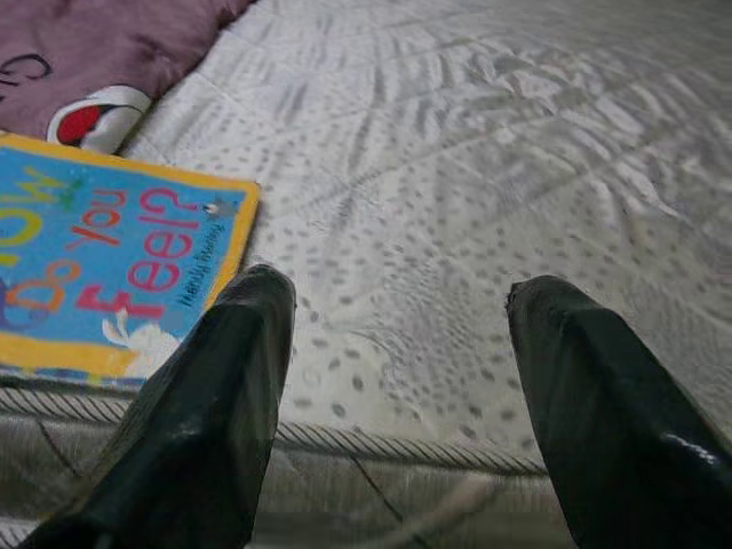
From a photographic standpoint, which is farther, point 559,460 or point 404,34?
point 404,34

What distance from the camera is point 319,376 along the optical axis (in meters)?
0.240

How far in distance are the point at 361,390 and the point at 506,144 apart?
30.5cm

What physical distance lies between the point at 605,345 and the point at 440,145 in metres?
0.382

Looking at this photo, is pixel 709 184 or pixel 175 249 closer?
pixel 175 249

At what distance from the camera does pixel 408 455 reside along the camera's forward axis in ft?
0.711

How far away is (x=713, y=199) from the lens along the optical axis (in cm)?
41.1

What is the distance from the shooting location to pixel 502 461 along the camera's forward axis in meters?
0.219

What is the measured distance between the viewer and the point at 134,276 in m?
0.260

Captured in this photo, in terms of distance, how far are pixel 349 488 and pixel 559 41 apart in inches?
28.31

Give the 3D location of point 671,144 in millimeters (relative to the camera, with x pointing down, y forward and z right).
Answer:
(-130, 482, 317)

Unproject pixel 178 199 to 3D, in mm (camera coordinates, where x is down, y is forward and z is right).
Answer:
(-47, 310, -125)

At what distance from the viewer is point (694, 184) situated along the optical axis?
0.426 m

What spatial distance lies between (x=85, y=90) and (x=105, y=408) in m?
0.274

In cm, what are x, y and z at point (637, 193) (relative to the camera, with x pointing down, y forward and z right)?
(-6.6, 40.5, 23.6)

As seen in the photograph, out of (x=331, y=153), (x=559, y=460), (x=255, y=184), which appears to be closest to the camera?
(x=559, y=460)

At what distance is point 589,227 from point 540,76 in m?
0.307

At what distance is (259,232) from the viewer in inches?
12.44

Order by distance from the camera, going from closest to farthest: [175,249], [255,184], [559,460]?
[559,460]
[175,249]
[255,184]

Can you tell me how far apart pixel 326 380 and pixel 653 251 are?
0.883ft

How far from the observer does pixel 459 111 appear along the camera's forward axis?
48.2 cm

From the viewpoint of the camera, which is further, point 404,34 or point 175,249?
point 404,34

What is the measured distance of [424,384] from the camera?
0.244 meters
